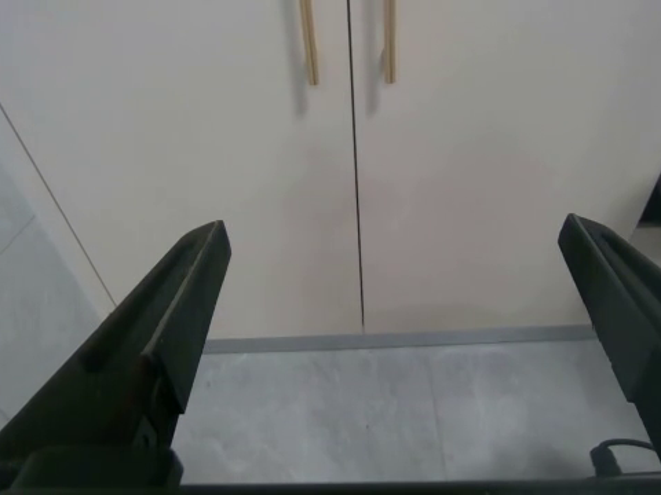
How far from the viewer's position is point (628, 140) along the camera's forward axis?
0.52m

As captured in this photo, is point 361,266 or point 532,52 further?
point 361,266

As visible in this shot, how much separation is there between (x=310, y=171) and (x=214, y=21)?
191mm

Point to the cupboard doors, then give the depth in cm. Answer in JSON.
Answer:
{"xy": [475, 165], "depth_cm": 54.8}

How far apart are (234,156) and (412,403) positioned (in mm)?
511

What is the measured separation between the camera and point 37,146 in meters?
0.54

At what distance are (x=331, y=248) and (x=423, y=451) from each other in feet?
1.20

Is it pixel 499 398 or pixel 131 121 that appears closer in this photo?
pixel 131 121

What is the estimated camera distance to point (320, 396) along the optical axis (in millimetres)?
794

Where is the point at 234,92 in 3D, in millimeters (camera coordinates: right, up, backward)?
(-102, 168, -494)

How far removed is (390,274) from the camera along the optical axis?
670 mm

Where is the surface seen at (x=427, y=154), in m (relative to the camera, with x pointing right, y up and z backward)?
(0.119, 0.114, -0.540)

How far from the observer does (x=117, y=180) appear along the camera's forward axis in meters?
0.57

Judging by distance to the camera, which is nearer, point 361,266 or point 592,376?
point 361,266

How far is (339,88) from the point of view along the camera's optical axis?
0.49 m

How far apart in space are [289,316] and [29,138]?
41.5 cm

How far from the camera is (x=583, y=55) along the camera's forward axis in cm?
45.7

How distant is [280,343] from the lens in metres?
0.86
